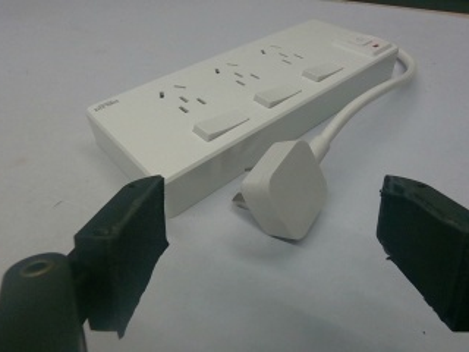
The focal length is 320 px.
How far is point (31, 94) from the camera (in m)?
0.252
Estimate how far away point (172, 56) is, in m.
0.296
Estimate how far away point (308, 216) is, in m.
0.144
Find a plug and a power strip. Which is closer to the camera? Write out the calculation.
Plug: pixel (283, 194), depth ≈ 13.3 cm
Power strip: pixel (188, 128), depth ≈ 17.2 cm
Compare the depths: 13.3 < 17.2
Closer: plug
